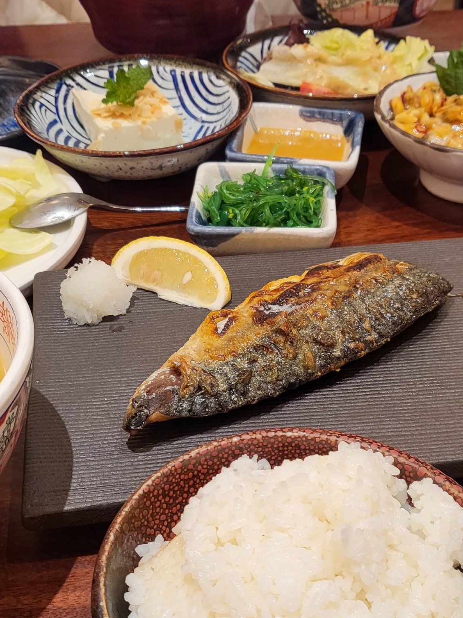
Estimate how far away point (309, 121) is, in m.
0.540
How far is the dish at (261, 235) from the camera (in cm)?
49.0
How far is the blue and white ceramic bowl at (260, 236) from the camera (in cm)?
49.0
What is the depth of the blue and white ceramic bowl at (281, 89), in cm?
61.6
